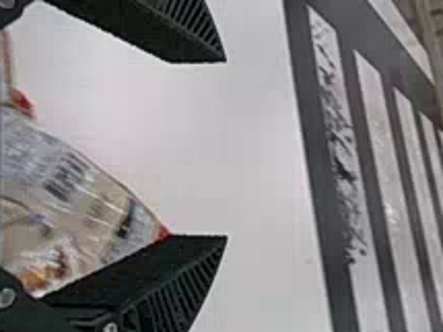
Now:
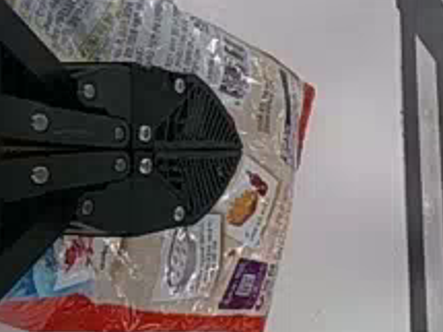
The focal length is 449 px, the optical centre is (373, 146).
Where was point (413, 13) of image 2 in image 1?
[347, 30]
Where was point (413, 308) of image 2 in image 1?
[390, 315]
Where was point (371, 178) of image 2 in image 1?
[272, 200]
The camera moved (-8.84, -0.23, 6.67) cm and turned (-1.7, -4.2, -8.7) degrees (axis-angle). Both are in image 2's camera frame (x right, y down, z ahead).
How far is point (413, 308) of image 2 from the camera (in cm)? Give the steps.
Match in image 1: (390, 315)
Lens distortion: small
With the camera's turn undone = (390, 315) rotated by (1.7, 4.2, 8.7) degrees = (398, 304)
Disparity in x = 398 - 413 = -15 px
Pixels from centre = 398 - 373 = 25 px
Depth = (focal length × move right - pixels from centre × move ahead) / disparity = (449 × (-8.84) - 25 × 6.67) / (-15) = (-3969.16 - 166.75) / (-15) = -4135.91 / (-15) = 275.7 cm
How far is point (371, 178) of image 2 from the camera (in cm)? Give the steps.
Match in image 1: (272, 200)
Lens distortion: small
With the camera's turn undone = (272, 200) rotated by (1.7, 4.2, 8.7) degrees = (300, 173)
Disparity in x = 300 - 371 = -71 px
Pixels from centre = 300 - 373 = -73 px
Depth = (focal length × move right - pixels from centre × move ahead) / disparity = (449 × (-8.84) - (-73) × 6.67) / (-71) = (-3969.16 - (-486.91)) / (-71) = -3482.25 / (-71) = 49.0 cm
